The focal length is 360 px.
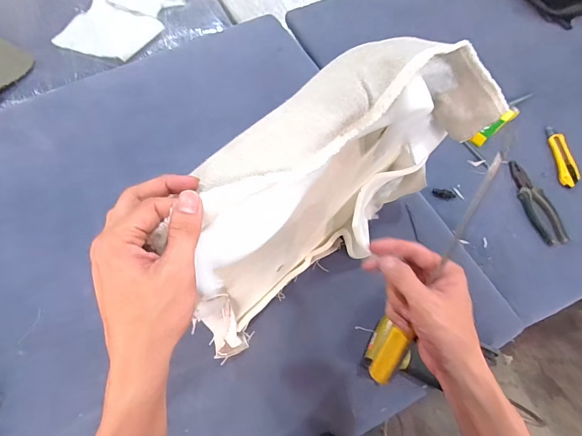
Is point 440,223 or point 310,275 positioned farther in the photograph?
point 440,223

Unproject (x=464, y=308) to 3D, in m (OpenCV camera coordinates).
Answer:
(0.158, 0.082, 0.328)

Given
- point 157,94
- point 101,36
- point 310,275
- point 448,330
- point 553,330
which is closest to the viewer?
point 448,330

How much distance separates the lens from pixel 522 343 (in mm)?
1326

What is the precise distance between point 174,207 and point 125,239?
0.132ft

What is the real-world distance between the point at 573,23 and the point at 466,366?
4.137 feet

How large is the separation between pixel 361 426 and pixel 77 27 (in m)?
1.489

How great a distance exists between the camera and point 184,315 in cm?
23.6

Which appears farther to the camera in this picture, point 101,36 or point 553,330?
point 553,330

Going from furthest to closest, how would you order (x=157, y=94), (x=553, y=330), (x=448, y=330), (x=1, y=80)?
(x=553, y=330) > (x=1, y=80) > (x=157, y=94) > (x=448, y=330)

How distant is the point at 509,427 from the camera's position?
296mm

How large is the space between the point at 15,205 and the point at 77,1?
1.024 meters

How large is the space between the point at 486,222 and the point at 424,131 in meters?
0.383

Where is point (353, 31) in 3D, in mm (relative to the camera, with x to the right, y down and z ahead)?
(190, -573, 1105)

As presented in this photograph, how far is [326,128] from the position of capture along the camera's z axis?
323 mm

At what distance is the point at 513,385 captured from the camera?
1.270 metres

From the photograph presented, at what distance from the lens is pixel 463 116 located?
0.451 metres

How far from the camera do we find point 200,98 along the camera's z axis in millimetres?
945

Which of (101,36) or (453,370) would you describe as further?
(101,36)

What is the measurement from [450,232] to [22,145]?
0.997m

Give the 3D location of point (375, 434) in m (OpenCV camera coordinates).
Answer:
(0.282, 0.723, 1.206)

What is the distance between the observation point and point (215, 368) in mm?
603

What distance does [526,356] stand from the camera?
4.302 feet
